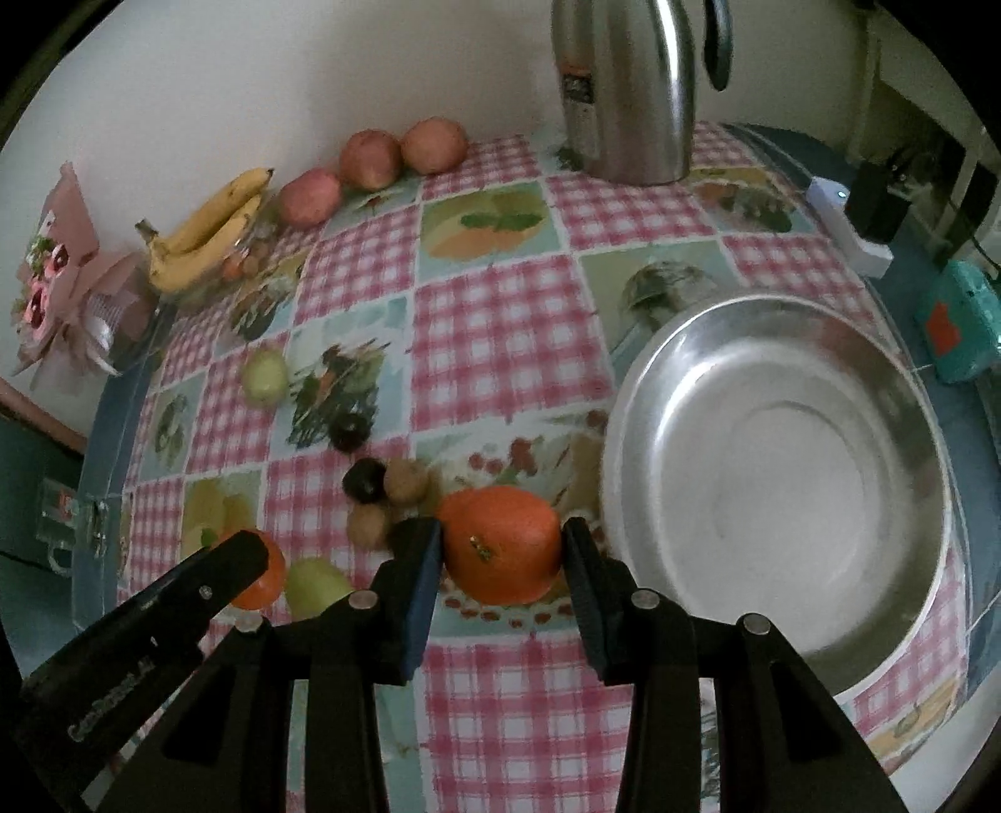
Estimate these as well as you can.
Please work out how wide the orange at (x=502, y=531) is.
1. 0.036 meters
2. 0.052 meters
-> 1
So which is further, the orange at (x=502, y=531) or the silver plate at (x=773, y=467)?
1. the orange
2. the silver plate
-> 2
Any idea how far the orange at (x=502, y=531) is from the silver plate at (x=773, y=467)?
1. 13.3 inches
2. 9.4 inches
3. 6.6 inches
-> 3
